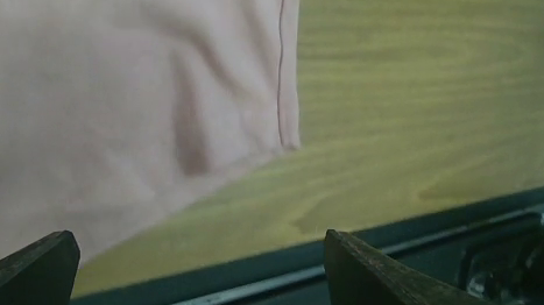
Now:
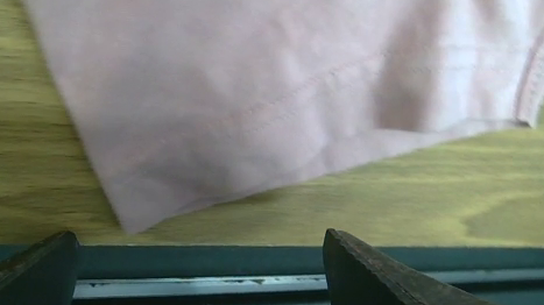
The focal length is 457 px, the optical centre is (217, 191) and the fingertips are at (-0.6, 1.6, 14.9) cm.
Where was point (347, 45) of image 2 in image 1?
[143, 131]
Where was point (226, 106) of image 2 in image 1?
[70, 188]
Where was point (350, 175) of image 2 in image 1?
[185, 212]
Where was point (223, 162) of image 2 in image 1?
[83, 227]
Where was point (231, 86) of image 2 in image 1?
[70, 175]
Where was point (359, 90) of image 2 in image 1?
[164, 155]
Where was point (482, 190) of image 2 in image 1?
[296, 198]
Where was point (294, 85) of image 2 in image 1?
[115, 164]
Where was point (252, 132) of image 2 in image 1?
[95, 201]
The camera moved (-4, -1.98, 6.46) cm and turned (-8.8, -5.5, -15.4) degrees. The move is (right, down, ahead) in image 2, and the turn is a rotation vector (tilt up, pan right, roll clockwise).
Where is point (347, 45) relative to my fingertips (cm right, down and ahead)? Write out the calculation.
Same point in image 1: (143, 131)
Lens distortion: small
Without the rotation = (143, 131) rotated by (8.8, 5.5, 15.4) degrees = (214, 47)
Parallax in x = 214 − 347 = -133 px
Pixels from centre = 214 − 217 = -3 px
Depth = (focal length × move right − pixels from centre × move ahead) / parallax = (457 × (-4) − (-3) × 6.46) / (-133) = (-1828 − (-19.38)) / (-133) = -1808.62 / (-133) = 13.6 cm
Right of the camera = (x − centre x) × depth / focal length = (347 − 217) × 13.6 / 457 = 3.9 cm
Down from the camera = (y − centre y) × depth / focal length = (45 − 191) × 13.6 / 457 = -4.3 cm
From the fingertips = (right, down, depth) − fingertips = (3.9, -4.3, 13.6) − (-0.6, 1.6, 14.9) = (4.5, -5.9, -1.3) cm
Is that point where the fingertips would close? no
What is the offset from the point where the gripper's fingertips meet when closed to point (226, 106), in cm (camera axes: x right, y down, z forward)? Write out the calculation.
Same point in image 1: (70, 188)
Lens distortion: small
Without the rotation = (70, 188) rotated by (8.8, 5.5, 15.4) degrees = (130, 86)
Parallax in x = 130 − 226 = -96 px
Pixels from centre = 130 − 217 = -87 px
Depth = (focal length × move right − pixels from centre × move ahead) / parallax = (457 × (-4) − (-87) × 6.46) / (-96) = (-1828 − (-562.02)) / (-96) = -1265.98 / (-96) = 13.2 cm
Right of the camera = (x − centre x) × depth / focal length = (226 − 217) × 13.2 / 457 = 0.3 cm
Down from the camera = (y − centre y) × depth / focal length = (106 − 191) × 13.2 / 457 = -2.5 cm
From the fingertips = (right, down, depth) − fingertips = (0.3, -2.5, 13.2) − (-0.6, 1.6, 14.9) = (0.9, -4.1, -1.7) cm
Is that point where the fingertips would close? no
